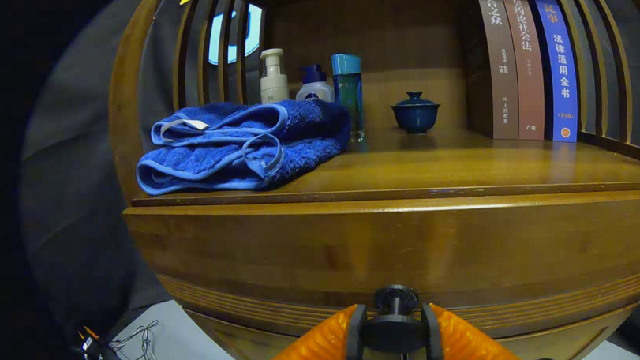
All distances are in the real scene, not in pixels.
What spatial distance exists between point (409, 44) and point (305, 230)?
1.425 ft

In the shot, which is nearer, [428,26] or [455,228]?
[455,228]

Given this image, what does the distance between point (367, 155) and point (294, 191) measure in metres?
0.103

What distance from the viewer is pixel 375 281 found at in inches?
5.20

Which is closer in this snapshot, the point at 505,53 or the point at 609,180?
the point at 609,180

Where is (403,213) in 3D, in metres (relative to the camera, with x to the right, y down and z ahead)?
(0.039, 0.018, 0.116)

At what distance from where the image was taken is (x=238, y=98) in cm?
41.2

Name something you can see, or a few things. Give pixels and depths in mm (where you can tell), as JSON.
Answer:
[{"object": "countertop", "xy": [484, 170], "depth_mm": 142}, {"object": "towel", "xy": [244, 144]}, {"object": "drawer knob", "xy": [394, 325], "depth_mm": 97}]

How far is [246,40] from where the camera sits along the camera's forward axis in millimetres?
424

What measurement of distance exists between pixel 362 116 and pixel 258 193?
9.31 inches

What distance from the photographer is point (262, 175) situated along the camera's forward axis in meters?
0.157

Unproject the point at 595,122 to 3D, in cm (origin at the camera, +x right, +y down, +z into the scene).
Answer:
(33.2, -10.2, 17.7)

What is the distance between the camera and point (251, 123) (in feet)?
0.652

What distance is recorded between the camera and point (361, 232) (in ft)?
0.415

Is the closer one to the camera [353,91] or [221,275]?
[221,275]

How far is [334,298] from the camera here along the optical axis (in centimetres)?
14.4

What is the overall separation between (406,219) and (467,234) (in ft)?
0.107

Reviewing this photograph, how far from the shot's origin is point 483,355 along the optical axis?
0.202ft
